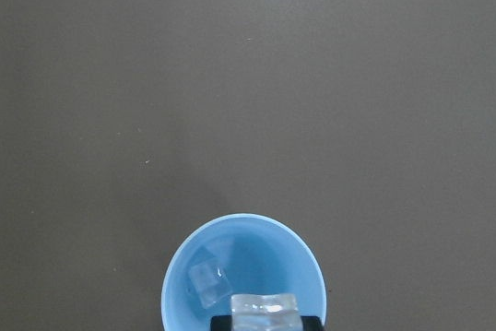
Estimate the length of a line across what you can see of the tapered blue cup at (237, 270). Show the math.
Physical size ~ 7.2 cm
Edges: (165, 275), (319, 266)
Size in the image = sqrt((319 - 165)**2 + (275 - 266)**2) = 154 px
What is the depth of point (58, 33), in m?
0.31
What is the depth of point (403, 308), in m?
0.28
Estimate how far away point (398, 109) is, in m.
0.32
